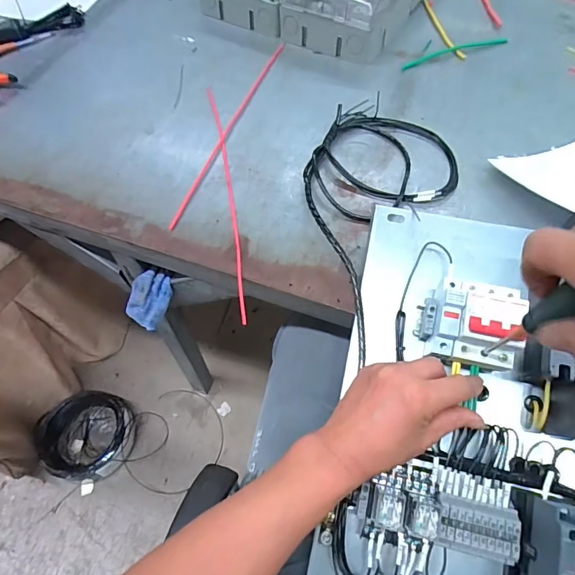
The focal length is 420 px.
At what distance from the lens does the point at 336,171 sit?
0.585 meters

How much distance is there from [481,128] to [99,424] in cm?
98.5

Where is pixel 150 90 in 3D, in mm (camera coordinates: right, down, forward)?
(-226, -325, 701)

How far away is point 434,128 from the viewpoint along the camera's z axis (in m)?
0.637

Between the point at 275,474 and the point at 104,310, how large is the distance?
2.685ft

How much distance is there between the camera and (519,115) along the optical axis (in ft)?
2.124

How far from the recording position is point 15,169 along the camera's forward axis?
59.1 centimetres

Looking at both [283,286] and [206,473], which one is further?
[283,286]

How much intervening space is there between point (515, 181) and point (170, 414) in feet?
2.824

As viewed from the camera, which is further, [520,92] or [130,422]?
[130,422]

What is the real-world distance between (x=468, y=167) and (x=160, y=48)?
0.573m

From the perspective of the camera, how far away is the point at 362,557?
396mm

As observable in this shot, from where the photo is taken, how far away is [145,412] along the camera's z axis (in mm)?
1013

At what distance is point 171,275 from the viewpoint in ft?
1.928

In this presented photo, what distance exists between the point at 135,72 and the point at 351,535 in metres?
0.757

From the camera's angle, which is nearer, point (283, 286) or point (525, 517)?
point (525, 517)

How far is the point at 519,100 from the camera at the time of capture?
26.14 inches

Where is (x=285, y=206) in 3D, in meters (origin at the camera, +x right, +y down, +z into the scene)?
(-0.002, -0.107, 0.559)

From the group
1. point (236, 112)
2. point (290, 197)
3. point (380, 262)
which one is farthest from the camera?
point (236, 112)

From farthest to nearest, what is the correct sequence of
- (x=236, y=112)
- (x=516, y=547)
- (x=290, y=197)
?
(x=236, y=112) > (x=290, y=197) > (x=516, y=547)

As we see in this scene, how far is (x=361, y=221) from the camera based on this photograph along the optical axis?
544 mm

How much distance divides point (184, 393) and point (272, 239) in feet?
2.115

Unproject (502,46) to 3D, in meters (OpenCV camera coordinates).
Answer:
(0.378, -0.423, 0.746)
